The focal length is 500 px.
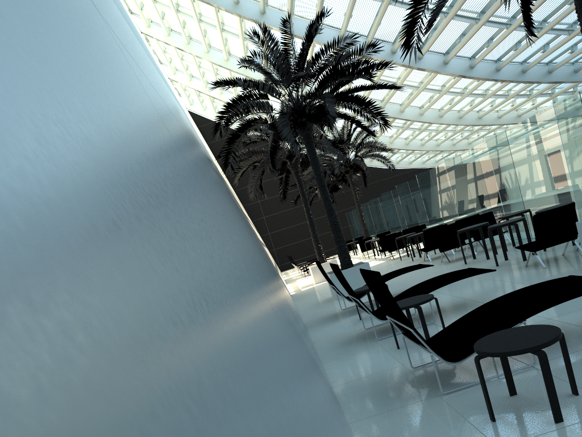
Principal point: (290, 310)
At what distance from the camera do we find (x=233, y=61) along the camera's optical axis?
2318cm

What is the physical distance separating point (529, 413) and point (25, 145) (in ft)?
11.6

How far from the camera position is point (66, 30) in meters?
1.30

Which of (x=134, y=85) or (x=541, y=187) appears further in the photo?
(x=541, y=187)

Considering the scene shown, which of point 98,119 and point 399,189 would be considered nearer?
point 98,119

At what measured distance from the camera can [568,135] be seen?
29.4 ft

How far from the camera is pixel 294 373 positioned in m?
2.08

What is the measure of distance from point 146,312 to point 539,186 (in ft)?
40.0

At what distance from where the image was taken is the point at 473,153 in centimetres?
1368

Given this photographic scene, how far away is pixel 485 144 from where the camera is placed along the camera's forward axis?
12862 millimetres

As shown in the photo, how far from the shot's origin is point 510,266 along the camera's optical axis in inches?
363

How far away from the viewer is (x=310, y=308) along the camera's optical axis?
1215 cm

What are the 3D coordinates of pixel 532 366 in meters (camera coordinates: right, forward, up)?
(2.03, 4.16, -0.47)

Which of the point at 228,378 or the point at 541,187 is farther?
the point at 541,187

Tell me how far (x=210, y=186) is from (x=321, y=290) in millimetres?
11305

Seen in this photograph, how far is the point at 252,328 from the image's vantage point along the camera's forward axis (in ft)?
5.14

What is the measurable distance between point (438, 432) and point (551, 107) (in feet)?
29.2

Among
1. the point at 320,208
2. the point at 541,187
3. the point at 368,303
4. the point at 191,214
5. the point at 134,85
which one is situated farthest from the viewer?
the point at 320,208

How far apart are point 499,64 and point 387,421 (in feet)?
58.5

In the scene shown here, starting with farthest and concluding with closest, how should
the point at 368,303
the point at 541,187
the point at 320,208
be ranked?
the point at 320,208 > the point at 541,187 > the point at 368,303

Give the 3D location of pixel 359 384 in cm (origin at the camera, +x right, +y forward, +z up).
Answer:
(71, 511, -76)

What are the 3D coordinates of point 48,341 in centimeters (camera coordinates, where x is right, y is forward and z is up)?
(-18, 36, -2)

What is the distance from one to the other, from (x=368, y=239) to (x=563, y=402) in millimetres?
21180
